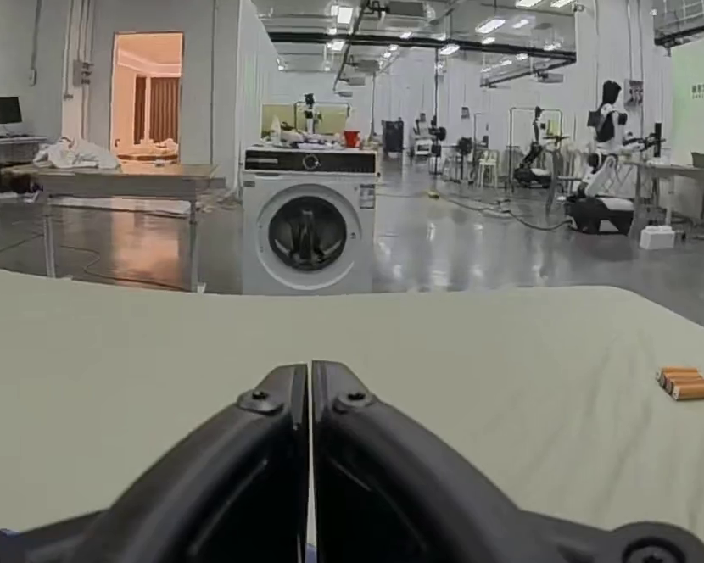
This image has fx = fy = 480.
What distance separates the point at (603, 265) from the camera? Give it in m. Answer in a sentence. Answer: The camera is 3.45 m from the point at (603, 265).
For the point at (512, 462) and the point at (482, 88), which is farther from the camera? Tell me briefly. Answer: Farther: the point at (482, 88)
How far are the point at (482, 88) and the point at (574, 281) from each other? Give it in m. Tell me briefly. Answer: roughly 5.49 m
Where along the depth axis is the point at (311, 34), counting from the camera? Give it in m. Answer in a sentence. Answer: I'd say 7.54 m.
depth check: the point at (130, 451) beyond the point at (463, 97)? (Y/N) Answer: N
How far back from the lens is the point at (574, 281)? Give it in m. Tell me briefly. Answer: Around 3.12 m.
